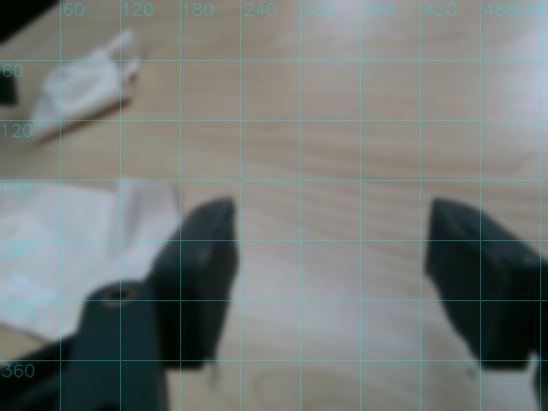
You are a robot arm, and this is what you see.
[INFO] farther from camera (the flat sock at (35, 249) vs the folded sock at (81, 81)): The folded sock.
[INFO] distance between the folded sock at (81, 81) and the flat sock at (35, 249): 14.3 centimetres.
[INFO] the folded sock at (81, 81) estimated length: 10.0 centimetres.
